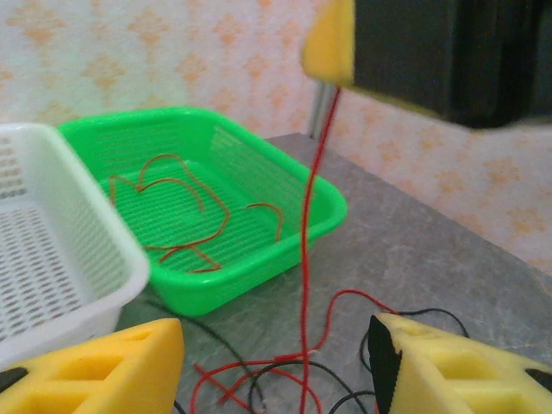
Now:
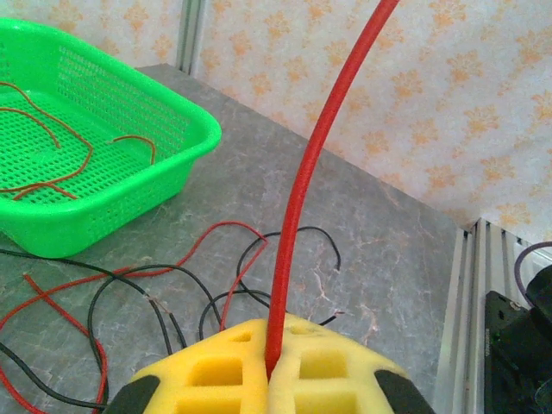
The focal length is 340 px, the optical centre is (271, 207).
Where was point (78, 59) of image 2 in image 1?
[227, 136]
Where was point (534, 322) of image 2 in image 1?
out of view
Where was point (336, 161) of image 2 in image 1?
[473, 239]
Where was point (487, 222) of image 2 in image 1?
out of view
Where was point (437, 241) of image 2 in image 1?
out of view
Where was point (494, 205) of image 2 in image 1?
out of view
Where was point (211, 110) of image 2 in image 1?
[337, 178]
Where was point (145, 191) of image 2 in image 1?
[270, 264]
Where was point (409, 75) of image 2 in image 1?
out of view
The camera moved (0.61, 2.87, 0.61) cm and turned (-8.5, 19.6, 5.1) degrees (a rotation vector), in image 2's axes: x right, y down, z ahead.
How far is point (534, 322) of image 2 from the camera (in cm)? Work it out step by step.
Same point in image 1: out of view, so can't triangulate
Estimated depth ≈ 35.5 cm
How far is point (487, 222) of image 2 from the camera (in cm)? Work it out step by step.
Same point in image 1: out of view, so can't triangulate
Estimated depth ≈ 64.0 cm
